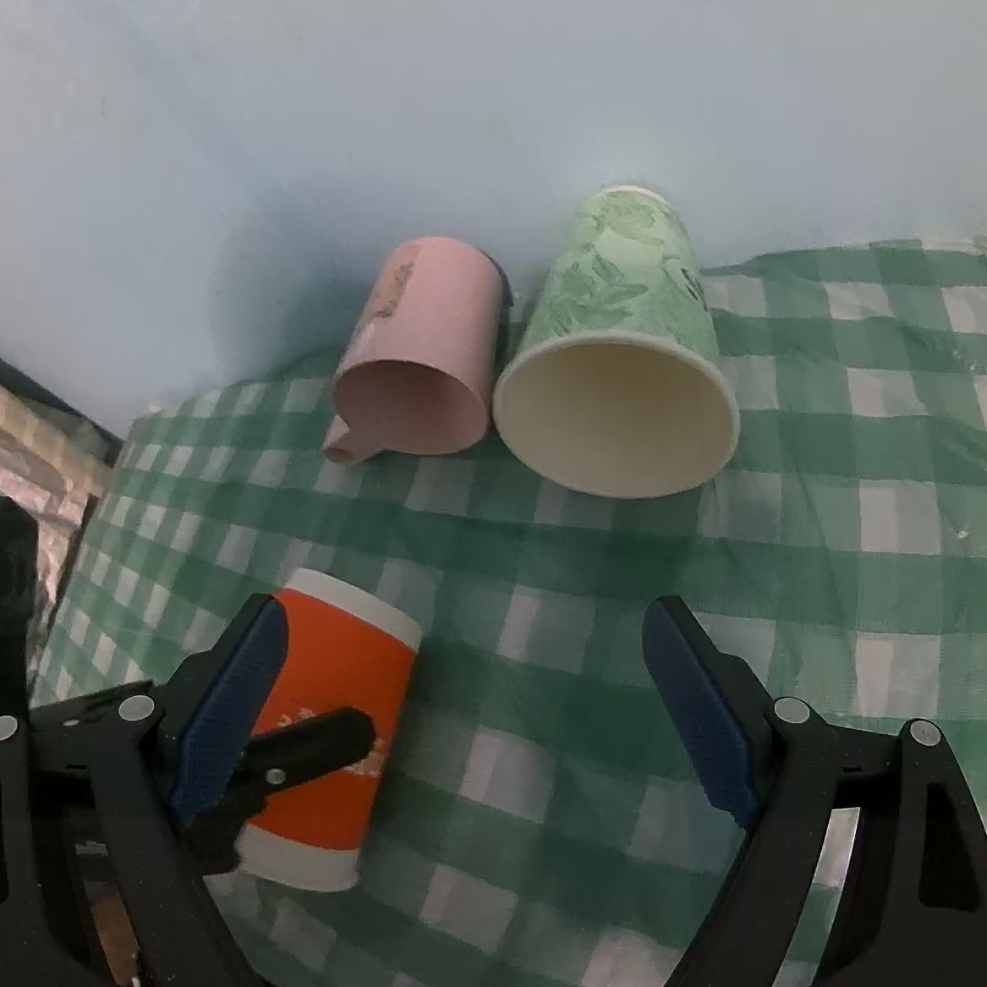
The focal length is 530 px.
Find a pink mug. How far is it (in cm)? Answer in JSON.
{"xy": [413, 339], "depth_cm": 21.2}
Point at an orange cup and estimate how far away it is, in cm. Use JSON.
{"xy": [353, 649], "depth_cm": 17.2}
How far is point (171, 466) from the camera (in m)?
0.40
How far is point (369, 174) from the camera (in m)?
0.24
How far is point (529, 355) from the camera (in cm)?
16.2
